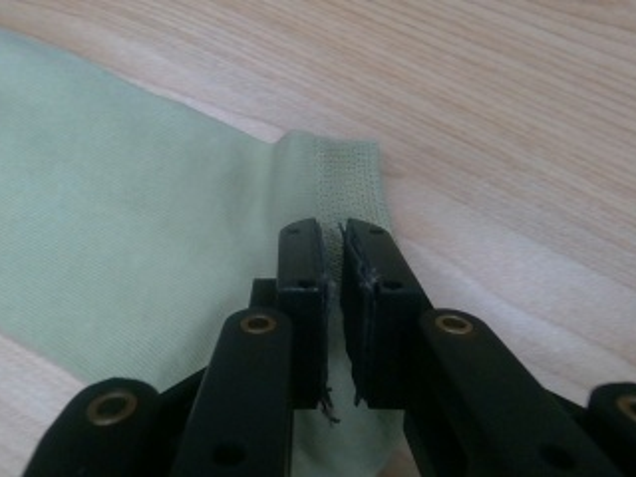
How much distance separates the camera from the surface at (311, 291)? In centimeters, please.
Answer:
7.4cm
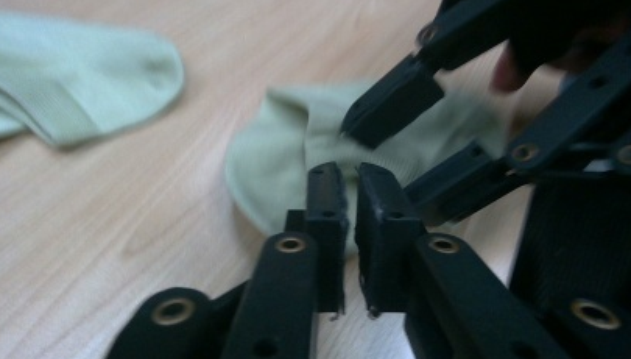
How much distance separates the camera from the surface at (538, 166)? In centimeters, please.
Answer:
8.9cm
